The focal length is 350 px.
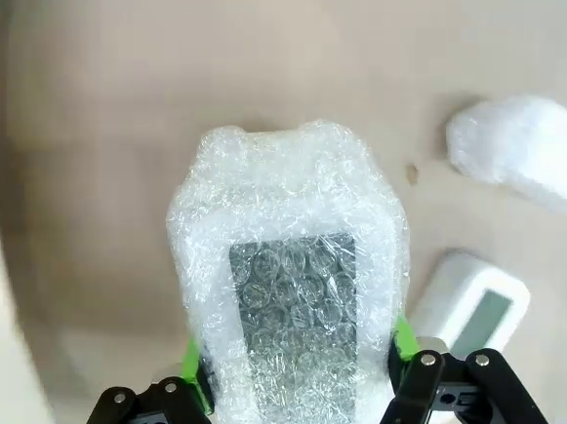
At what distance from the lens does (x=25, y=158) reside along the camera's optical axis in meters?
0.164

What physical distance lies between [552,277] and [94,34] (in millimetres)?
365

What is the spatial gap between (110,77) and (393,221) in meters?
0.154

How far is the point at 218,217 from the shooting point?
100 millimetres

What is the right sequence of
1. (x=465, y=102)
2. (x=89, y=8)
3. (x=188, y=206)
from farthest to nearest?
(x=465, y=102)
(x=89, y=8)
(x=188, y=206)

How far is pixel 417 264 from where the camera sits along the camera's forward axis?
20.7cm

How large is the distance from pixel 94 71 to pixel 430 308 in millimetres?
249

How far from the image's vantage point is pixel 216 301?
0.346ft

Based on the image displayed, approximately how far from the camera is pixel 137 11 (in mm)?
153

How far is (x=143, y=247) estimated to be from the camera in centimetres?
18.1

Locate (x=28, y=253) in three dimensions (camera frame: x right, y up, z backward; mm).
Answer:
(-156, -24, -175)

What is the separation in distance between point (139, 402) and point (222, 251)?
5.6cm

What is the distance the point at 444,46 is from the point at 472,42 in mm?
23

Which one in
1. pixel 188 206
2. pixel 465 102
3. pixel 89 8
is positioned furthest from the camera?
pixel 465 102

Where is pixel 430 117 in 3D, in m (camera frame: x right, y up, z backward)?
(0.085, 0.055, -0.186)

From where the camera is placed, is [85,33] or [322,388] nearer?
[322,388]

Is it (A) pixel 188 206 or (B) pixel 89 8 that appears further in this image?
(B) pixel 89 8

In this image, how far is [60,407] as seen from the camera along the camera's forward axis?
0.648 ft

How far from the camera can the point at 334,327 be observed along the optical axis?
4.33 inches

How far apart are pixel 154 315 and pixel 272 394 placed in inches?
4.11

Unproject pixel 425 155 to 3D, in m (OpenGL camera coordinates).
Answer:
(0.082, 0.033, -0.191)

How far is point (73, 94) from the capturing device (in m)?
0.159

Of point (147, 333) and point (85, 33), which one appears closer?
point (85, 33)
